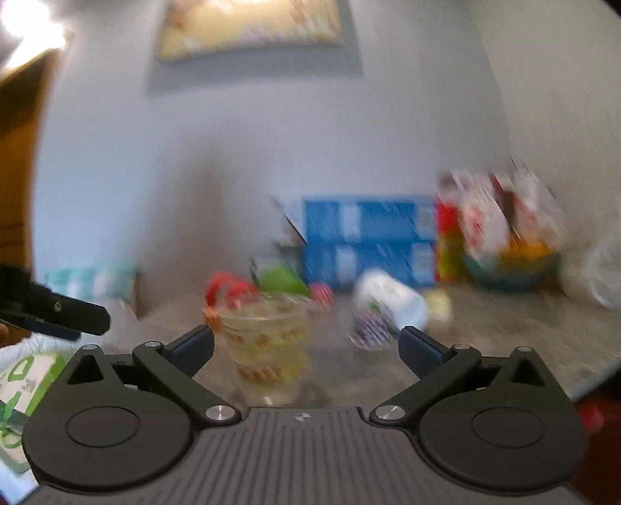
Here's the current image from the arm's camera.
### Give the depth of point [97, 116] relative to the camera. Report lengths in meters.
0.832

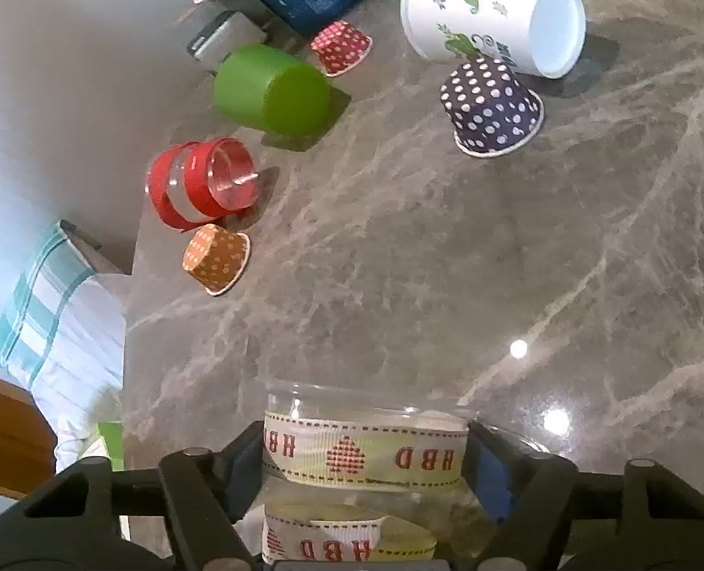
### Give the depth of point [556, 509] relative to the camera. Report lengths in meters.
0.067

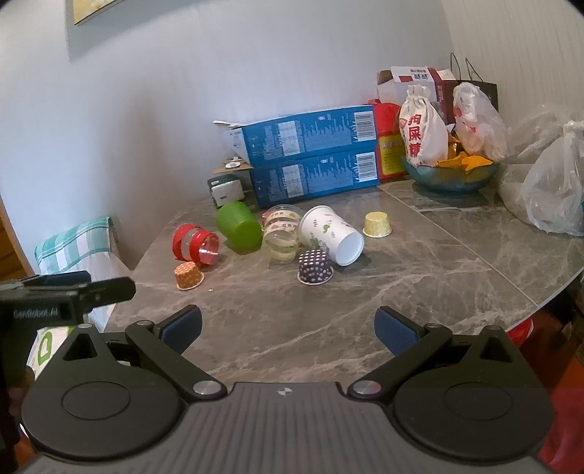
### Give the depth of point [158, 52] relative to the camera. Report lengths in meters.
0.640

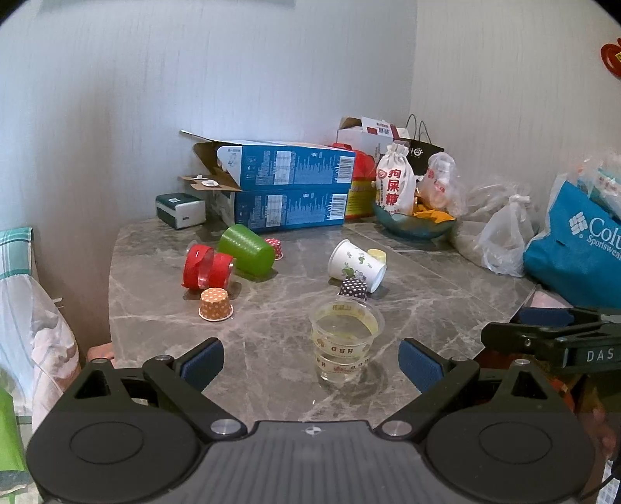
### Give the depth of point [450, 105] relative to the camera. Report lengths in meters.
0.916

